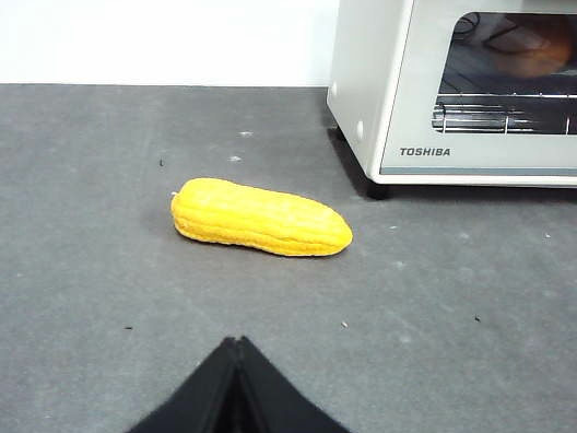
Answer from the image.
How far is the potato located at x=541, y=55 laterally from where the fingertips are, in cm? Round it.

Right by 22 centimeters

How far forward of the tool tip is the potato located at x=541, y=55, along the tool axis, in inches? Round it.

11 inches

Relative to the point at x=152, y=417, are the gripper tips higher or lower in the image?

Higher

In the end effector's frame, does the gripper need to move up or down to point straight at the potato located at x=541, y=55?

Up

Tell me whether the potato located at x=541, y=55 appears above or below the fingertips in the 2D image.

Above

